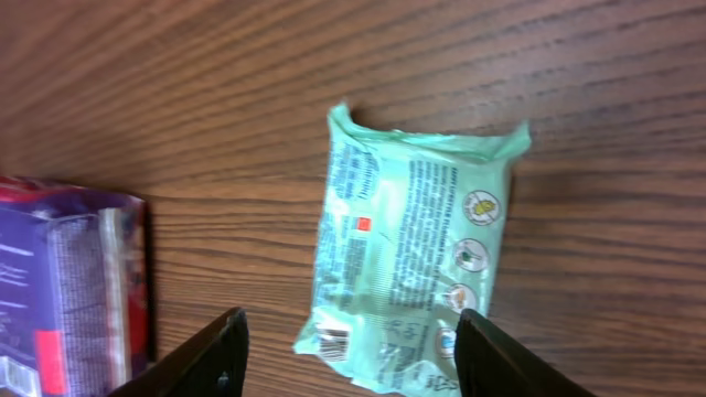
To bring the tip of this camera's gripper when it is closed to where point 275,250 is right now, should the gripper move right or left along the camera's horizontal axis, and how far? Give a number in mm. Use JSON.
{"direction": "left", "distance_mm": 40}

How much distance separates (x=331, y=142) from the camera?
17.1 centimetres

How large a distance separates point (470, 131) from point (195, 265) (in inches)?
6.77

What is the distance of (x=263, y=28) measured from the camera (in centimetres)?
18.0

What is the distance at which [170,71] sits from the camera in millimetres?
207

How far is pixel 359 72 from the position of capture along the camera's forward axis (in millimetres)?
163

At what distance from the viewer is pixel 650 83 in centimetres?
12.3

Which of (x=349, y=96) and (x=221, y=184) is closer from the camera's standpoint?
(x=349, y=96)

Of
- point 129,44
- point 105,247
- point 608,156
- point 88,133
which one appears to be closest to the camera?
point 608,156

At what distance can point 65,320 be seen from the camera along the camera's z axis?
0.184 meters

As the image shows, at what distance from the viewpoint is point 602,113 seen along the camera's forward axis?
129mm

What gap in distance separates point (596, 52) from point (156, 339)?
28.4cm

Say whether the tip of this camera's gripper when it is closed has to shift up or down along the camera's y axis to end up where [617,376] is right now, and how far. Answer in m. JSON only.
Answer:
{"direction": "down", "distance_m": 0.034}

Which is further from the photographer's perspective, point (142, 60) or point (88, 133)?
point (88, 133)

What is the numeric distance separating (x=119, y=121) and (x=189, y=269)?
10.5 centimetres

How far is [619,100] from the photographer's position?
12.7cm

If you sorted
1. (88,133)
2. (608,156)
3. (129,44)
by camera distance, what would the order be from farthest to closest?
(88,133)
(129,44)
(608,156)

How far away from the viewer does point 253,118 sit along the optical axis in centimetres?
18.8

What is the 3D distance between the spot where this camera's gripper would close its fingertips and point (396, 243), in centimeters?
5.4

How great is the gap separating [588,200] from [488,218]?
0.130 ft

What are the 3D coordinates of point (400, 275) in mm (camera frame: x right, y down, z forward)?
(20, 31, 143)

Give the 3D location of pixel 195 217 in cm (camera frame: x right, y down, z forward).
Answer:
(-9.1, 1.2, 21.1)

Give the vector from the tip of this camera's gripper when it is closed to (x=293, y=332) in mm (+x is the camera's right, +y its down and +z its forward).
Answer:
(-30, 38, 98)

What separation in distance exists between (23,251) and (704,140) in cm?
29.6

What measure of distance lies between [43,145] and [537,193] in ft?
1.067

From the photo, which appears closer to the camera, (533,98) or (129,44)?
(533,98)

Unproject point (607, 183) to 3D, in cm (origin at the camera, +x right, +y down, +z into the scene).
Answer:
(9.5, -0.5, 13.1)
